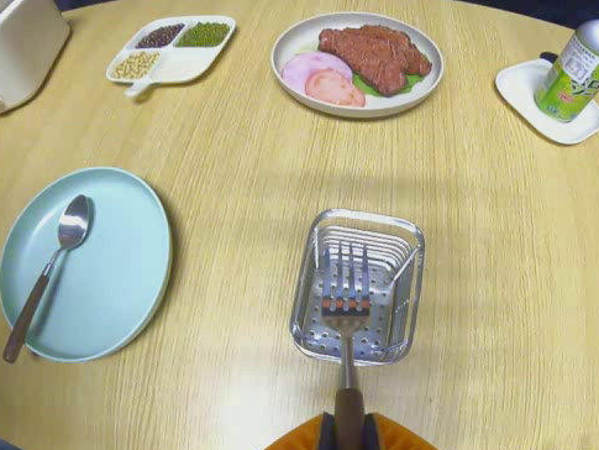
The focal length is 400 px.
depth of the wooden table near (x=537, y=287) ... 32.6 cm
the spoon near (x=50, y=268) camera distance ... 34.7 cm
the plate near (x=130, y=262) depth from viewpoint ... 36.1 cm
nearer the camera, point (x=447, y=239) or point (x=374, y=134) ... point (x=447, y=239)
point (x=167, y=87) vs point (x=492, y=241) farther ... point (x=167, y=87)
